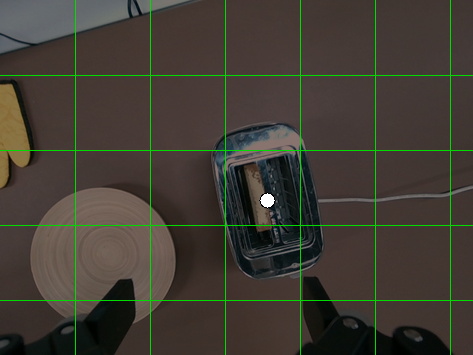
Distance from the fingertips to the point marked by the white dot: 32.8 centimeters.
